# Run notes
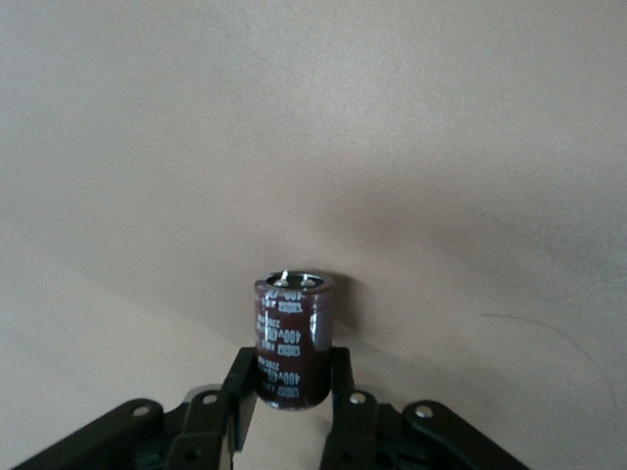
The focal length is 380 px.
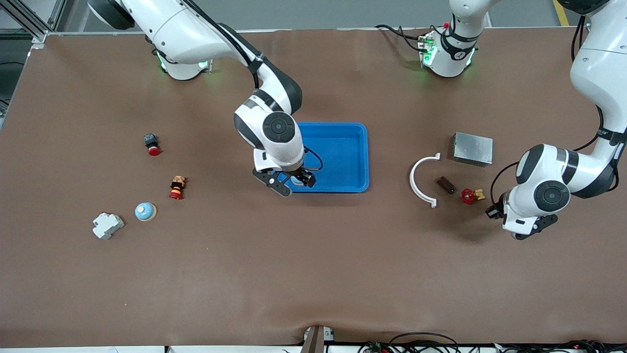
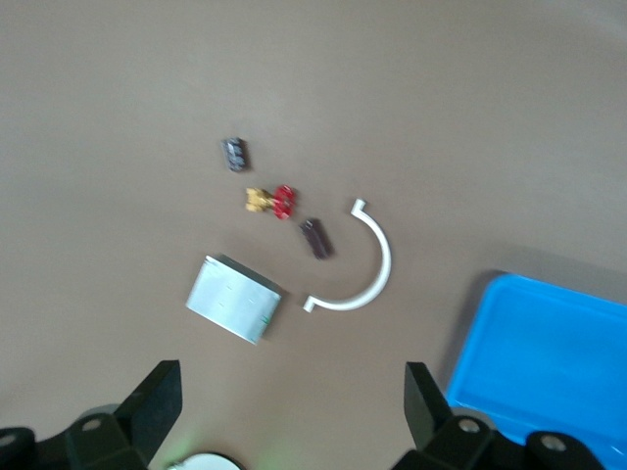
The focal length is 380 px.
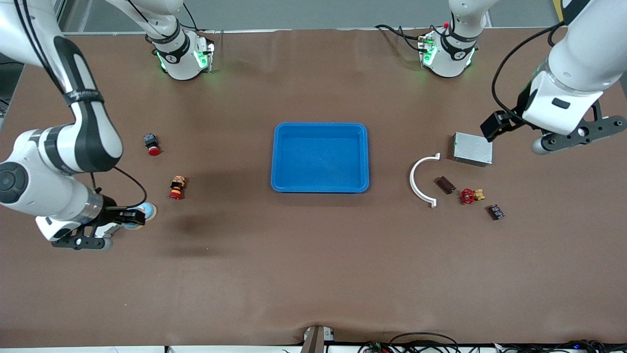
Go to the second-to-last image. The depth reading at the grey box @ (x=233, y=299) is 0.611 m.
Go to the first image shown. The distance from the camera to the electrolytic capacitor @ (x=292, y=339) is 0.136 m.
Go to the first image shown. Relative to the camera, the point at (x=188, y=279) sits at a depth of 0.185 m.
